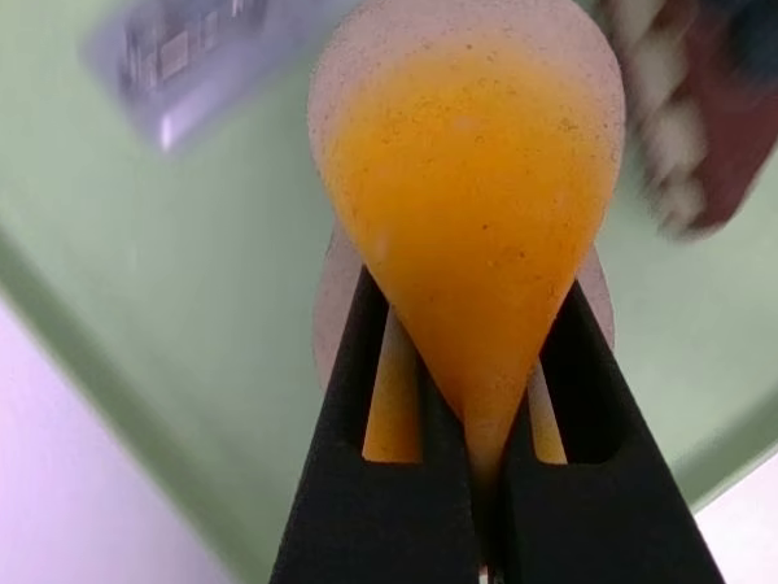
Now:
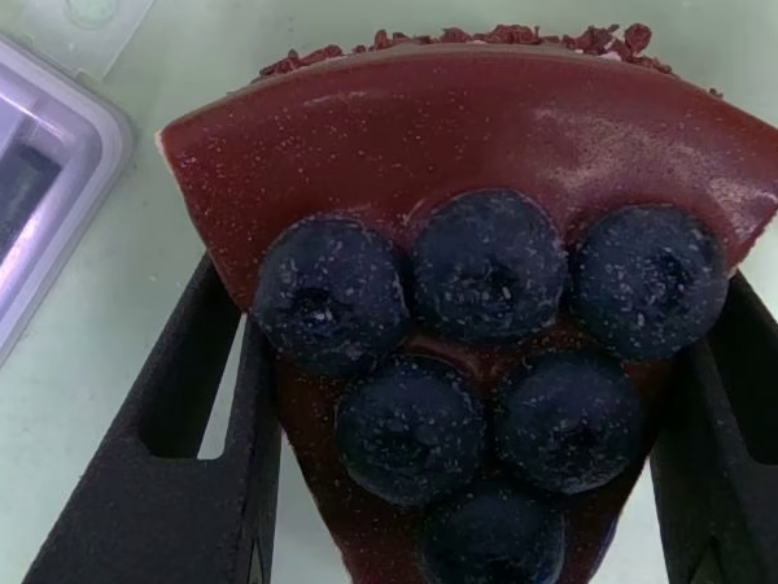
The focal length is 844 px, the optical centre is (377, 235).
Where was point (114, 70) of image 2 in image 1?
out of view
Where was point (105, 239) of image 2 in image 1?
out of view
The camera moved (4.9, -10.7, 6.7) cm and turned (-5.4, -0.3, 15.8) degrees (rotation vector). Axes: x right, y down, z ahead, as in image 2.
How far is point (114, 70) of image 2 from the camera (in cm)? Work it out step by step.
Match in image 1: out of view, so can't triangulate
Depth by eye ≈ 13.2 cm
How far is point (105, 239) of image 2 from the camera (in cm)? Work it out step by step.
Match in image 1: out of view, so can't triangulate
Depth by eye ≈ 13.7 cm
